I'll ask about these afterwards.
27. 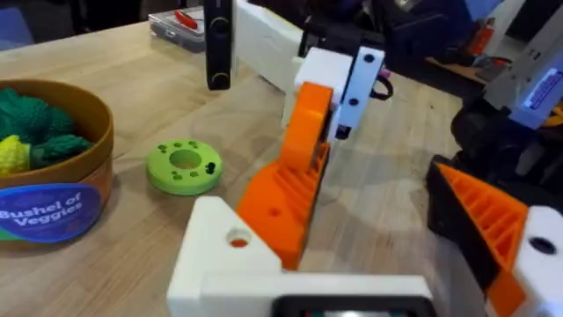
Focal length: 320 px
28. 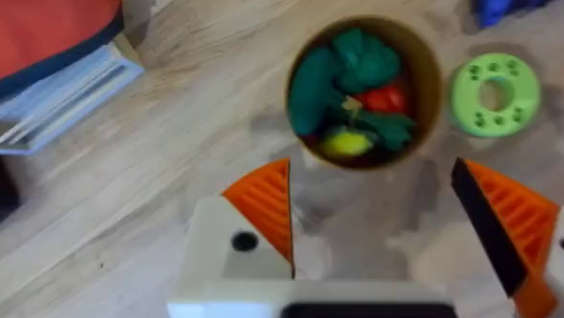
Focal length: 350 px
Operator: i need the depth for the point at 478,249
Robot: about 0.384 m
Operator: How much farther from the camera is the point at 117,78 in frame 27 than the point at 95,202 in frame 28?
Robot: 0.100 m
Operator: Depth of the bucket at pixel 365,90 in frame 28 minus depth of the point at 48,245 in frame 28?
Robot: about -0.116 m
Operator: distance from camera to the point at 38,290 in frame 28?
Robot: about 0.439 m
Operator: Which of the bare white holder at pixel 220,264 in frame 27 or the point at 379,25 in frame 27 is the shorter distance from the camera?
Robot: the bare white holder at pixel 220,264 in frame 27
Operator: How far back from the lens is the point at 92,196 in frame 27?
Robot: about 0.278 m
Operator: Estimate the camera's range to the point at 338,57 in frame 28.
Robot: about 0.320 m
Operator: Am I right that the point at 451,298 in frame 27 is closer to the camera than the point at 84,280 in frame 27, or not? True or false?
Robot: false
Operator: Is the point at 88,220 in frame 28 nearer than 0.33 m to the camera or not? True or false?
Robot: false
